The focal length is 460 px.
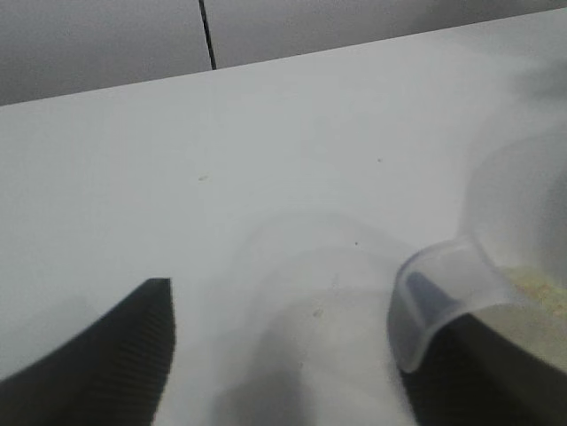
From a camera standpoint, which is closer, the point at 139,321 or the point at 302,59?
the point at 139,321

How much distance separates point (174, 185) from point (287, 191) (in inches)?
2.54

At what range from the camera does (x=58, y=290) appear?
0.685 ft

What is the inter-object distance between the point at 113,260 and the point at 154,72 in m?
0.25

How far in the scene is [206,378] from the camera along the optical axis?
0.17m

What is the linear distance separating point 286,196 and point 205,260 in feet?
0.18

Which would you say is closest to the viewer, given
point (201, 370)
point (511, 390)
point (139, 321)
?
point (511, 390)

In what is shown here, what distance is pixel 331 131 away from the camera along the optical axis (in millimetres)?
282

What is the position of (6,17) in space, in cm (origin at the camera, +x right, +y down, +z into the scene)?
(-22.3, -14.5, 36.5)

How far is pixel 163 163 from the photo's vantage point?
272 millimetres

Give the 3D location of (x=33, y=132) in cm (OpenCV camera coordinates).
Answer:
(-17.0, -4.5, 30.6)

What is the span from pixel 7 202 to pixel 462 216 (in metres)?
0.24

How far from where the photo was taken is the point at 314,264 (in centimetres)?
20.8

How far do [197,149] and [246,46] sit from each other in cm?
18.2

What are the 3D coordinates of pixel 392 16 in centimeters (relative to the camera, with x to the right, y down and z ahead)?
(9.7, -17.3, 43.2)

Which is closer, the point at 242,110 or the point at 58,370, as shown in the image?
the point at 58,370

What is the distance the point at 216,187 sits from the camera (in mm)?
253

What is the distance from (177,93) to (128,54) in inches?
4.24

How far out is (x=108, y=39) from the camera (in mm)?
392

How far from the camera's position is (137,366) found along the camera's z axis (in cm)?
9.6

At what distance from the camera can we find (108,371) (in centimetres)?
8.1

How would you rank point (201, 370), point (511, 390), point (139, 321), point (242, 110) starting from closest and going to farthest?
1. point (511, 390)
2. point (139, 321)
3. point (201, 370)
4. point (242, 110)

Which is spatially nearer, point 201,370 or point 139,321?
point 139,321
